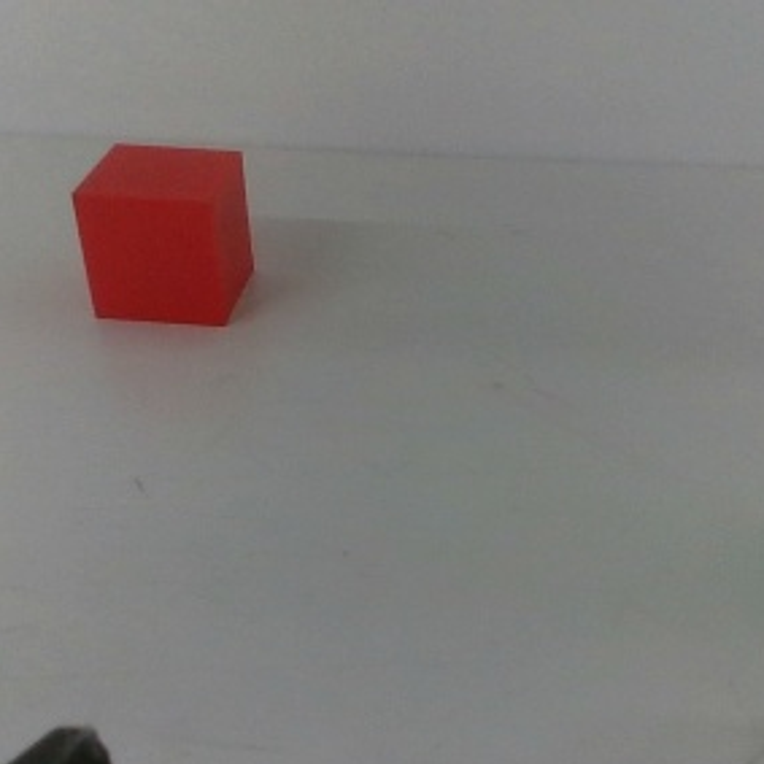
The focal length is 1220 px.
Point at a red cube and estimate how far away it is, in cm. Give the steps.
Position in the image: (163, 233)
Edge pixels: (163, 147), (163, 322)
Span in pixels = 322 - 147 = 175 px
Physical span ~ 6.9 cm
Distance from the camera = focal length * physical span / span in pixels = 1220 * 6.9 / 175 = 48.1 cm
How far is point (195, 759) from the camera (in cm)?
29.6
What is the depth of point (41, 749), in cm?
10.9
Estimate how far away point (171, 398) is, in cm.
43.7
